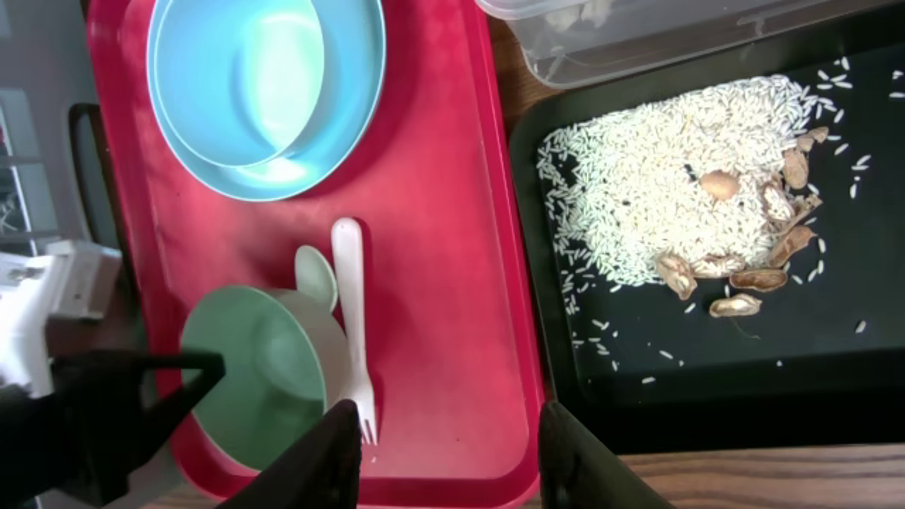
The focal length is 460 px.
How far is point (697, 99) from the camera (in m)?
0.238
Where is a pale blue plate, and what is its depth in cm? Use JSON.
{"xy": [272, 181], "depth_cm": 31.6}
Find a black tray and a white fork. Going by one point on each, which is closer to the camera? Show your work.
Black tray: pixel (730, 402), depth: about 25.1 cm
White fork: pixel (347, 228), depth: about 30.5 cm
Comparison: 25.1 < 30.5
Closer: black tray
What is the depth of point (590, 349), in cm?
27.2
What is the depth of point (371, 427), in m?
0.318
